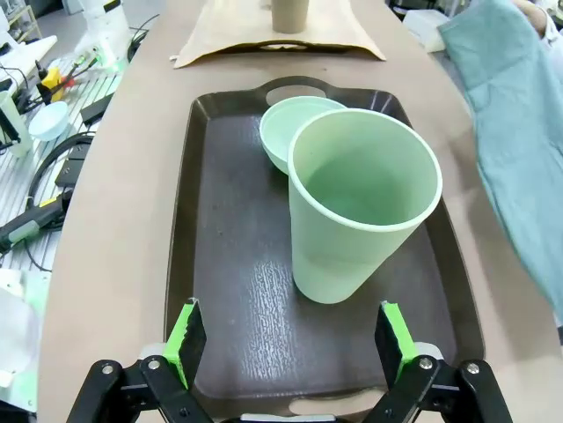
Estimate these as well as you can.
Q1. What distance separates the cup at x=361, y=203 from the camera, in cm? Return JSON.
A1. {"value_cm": 25}

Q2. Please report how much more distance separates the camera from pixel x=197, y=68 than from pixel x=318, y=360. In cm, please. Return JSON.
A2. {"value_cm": 23}

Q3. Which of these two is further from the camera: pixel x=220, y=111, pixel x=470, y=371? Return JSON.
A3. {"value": "pixel x=220, y=111"}

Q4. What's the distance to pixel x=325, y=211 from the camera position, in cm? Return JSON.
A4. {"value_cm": 15}

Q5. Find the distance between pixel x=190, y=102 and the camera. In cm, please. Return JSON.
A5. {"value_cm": 44}

